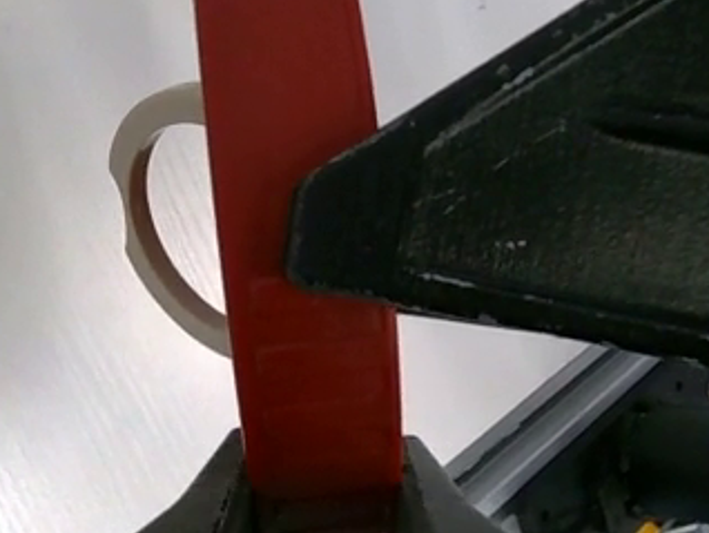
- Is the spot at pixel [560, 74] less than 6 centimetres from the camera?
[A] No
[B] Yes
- A
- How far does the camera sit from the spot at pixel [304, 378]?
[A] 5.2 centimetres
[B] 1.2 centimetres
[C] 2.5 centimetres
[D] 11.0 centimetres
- D
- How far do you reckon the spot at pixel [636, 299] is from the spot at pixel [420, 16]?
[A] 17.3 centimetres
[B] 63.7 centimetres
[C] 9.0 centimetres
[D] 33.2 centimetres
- D
